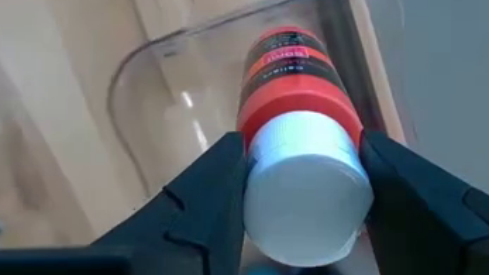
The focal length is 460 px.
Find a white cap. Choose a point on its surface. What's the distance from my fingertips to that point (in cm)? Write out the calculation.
Where the fingertips would meet: at (313, 154), depth ≈ 10.9 cm
White cap: at (309, 195), depth ≈ 8.9 cm
Forward = object depth - fingertip depth = 8.9 - 10.9 = -2.0 cm
Right of the fingertips ≈ -0.3 cm
Down from the fingertips ≈ 0.5 cm
Straight-line distance = √(forward² + right² + down²) = √((-2.0)² + (-0.3)² + 0.5²) = 2.1 cm
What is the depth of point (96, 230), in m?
0.32
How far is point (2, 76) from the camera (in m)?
0.30
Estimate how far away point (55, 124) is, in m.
0.31
